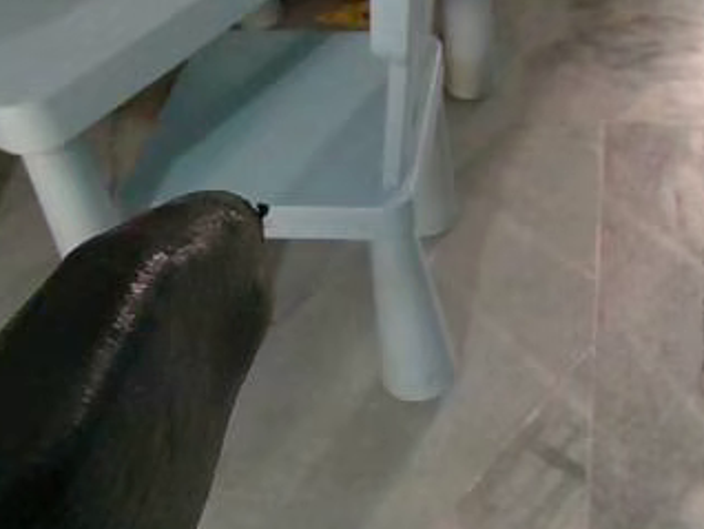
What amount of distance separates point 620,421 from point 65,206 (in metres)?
0.574

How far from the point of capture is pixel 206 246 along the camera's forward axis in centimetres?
8.7

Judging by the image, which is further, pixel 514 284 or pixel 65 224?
pixel 514 284

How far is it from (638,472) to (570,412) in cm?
9.4

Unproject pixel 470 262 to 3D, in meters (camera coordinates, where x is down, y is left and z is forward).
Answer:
(-0.002, -0.144, 1.095)

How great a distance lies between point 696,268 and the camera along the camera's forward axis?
1038 mm

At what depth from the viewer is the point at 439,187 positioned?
3.531 feet

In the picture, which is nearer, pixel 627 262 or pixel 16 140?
pixel 16 140

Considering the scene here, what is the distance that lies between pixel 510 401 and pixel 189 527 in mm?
906

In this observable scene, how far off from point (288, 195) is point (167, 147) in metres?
0.141

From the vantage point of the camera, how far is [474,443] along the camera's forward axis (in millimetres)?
938

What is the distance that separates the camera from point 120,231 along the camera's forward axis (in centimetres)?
8.3

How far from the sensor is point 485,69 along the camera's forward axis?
49.37 inches

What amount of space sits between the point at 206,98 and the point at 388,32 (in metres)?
0.343

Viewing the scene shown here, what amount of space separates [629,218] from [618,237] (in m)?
0.039

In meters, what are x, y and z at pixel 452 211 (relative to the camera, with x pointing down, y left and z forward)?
(-0.066, -0.127, 1.129)

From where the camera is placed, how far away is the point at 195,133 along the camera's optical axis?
2.905 feet

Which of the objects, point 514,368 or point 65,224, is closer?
point 65,224

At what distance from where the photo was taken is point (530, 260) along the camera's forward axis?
1084mm

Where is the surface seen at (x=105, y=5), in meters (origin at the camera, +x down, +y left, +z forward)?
(-0.207, 0.195, 0.742)

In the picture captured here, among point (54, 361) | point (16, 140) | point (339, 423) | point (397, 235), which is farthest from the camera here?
point (339, 423)

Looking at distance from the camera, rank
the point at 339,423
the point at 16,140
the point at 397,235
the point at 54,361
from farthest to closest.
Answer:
the point at 339,423 → the point at 397,235 → the point at 16,140 → the point at 54,361

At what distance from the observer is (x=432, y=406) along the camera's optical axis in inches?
38.35
